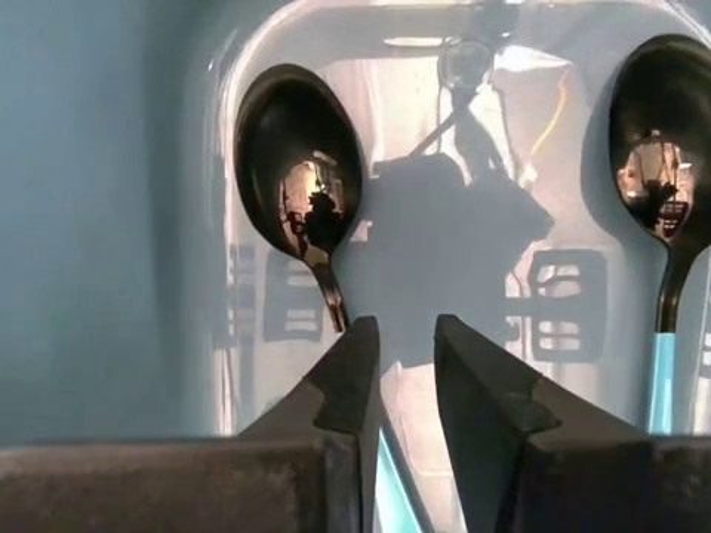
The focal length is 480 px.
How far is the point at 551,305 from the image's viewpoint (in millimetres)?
134

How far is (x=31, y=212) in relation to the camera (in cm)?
8.7

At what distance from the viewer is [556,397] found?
6.9cm

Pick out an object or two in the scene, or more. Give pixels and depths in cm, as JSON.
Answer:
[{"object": "blue bin", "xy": [31, 222], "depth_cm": 8.7}]

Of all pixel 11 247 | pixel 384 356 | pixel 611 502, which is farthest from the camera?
pixel 384 356

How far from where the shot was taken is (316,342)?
0.470 ft

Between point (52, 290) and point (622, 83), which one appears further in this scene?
point (622, 83)

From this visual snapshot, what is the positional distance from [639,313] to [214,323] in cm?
11.8

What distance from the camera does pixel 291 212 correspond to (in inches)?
5.16

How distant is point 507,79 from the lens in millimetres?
126

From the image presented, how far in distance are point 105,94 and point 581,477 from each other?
0.112 metres

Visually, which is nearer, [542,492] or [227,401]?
[542,492]

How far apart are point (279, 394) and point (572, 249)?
0.094 m

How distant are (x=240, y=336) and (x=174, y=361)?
0.020 meters

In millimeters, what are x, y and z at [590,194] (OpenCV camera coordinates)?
(63, -19, 129)

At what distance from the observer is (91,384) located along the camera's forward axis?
4.04 inches

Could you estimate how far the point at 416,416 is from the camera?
0.468ft

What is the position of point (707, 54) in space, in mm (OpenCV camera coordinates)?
(87, -52, 118)
